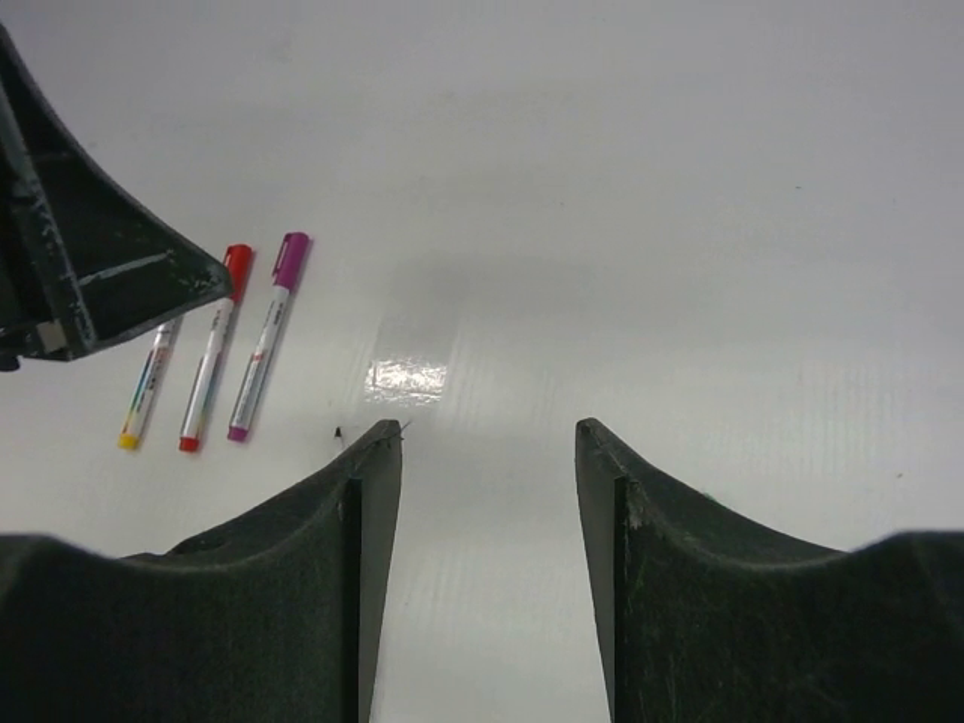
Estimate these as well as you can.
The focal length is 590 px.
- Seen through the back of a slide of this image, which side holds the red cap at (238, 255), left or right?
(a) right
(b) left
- a
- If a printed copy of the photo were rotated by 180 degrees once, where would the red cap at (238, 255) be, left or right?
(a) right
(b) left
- a
